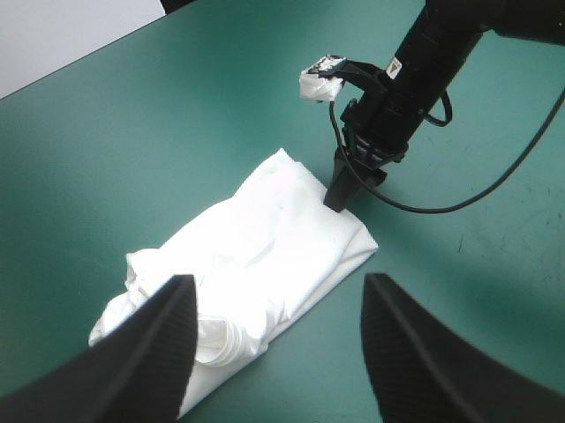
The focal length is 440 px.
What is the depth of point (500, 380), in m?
0.070
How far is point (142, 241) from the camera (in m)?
0.481
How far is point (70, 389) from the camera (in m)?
0.066
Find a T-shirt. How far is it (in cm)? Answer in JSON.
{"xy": [256, 247], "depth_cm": 47.4}
